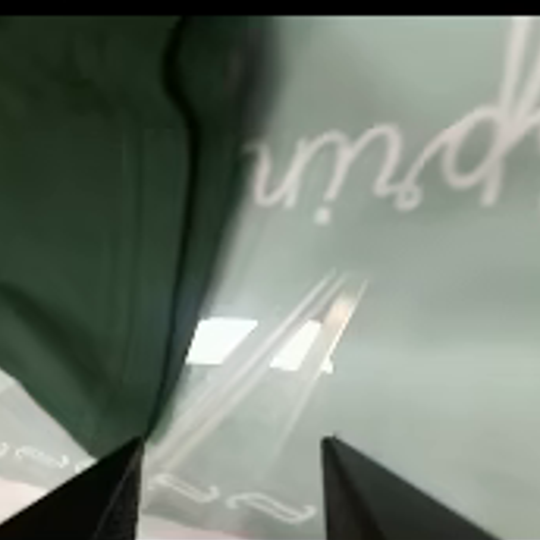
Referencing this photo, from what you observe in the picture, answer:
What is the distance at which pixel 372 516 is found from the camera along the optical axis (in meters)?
0.150

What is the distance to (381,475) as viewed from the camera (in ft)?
0.541

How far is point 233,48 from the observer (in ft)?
0.541

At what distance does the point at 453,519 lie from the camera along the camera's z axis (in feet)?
0.465

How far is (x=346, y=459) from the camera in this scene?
0.175 m

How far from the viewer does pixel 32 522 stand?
0.432ft
